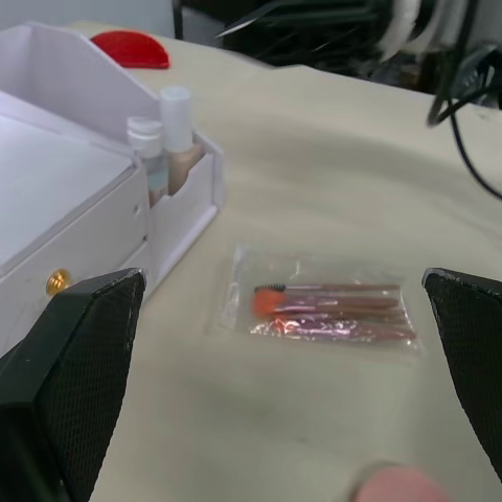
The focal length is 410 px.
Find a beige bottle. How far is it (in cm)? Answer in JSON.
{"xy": [186, 152], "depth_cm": 32.8}
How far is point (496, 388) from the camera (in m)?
0.07
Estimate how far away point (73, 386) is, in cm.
6.3
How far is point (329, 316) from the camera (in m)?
0.32
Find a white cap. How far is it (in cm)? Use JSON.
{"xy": [175, 98], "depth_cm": 30.4}
